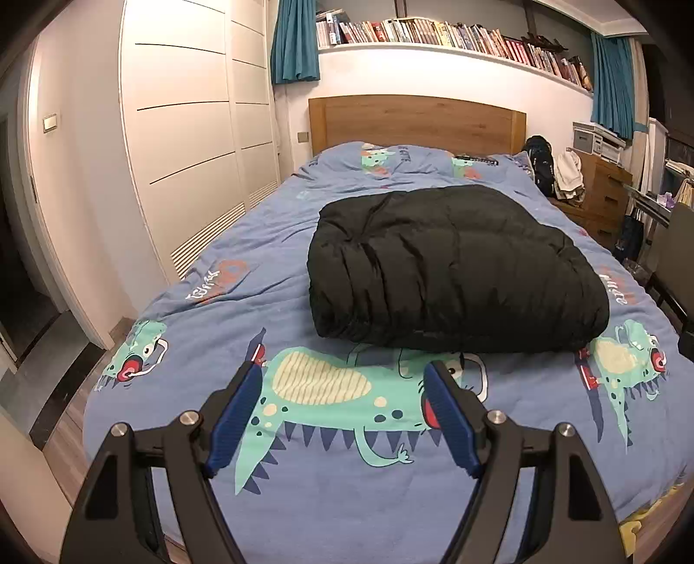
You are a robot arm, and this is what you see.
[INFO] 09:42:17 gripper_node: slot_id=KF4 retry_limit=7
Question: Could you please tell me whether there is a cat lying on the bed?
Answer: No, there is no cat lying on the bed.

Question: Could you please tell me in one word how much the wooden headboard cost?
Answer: Unknown

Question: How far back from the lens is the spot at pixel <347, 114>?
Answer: The spot at pixel <347, 114> sits about 63.4 inches away.

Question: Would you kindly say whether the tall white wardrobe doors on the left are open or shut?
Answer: The tall white wardrobe doors are shut.

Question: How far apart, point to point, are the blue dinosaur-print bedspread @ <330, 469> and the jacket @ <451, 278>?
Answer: My estimate is 10.8 inches.

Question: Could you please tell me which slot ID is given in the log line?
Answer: The slot ID in the log line is KF4.

